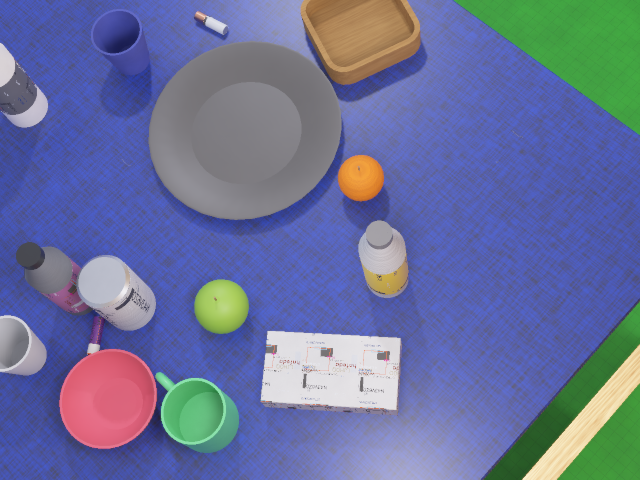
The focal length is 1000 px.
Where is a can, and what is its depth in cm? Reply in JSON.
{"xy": [116, 292], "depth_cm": 118.4}
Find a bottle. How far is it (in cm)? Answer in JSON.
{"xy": [384, 260], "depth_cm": 114.5}
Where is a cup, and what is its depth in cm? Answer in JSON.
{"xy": [18, 347], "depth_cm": 130.2}
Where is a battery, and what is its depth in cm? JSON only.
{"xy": [211, 22], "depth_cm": 141.5}
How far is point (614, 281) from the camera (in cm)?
124.2
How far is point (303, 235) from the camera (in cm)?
131.0
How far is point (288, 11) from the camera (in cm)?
142.2
